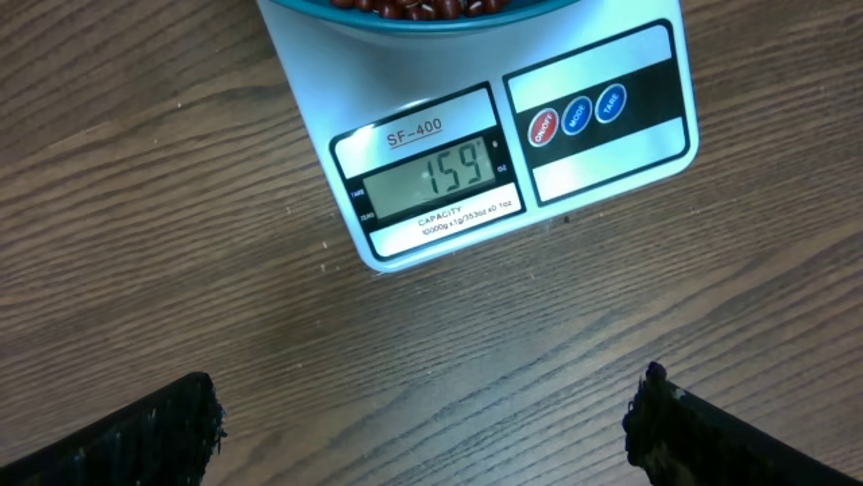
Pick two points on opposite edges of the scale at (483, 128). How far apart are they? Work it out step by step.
Real size: about 16.0 cm
Edge pixels: (310, 135), (697, 135)
Size in pixels = 697 - 310 = 387 px
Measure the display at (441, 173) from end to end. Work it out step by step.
Real size: about 5.2 cm
Edge pixels: (369, 198), (488, 158)
Size in pixels = sqrt((488 - 369)^2 + (198 - 158)^2) = 126 px
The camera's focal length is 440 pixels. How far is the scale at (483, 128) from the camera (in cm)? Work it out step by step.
Depth = focal length * real size / size in pixels = 440 * 16.0 / 387 = 18.2 cm
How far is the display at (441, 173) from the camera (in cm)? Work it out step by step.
Depth = focal length * real size / size in pixels = 440 * 5.2 / 126 = 18.2 cm
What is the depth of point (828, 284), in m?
0.21
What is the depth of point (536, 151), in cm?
18.1
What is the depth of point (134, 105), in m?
0.19
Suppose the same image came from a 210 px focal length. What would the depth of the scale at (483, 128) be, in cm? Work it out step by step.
Depth = focal length * real size / size in pixels = 210 * 16.0 / 387 = 8.7 cm
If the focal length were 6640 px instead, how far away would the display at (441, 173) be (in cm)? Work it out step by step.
Depth = focal length * real size / size in pixels = 6640 * 5.2 / 126 = 274.0 cm
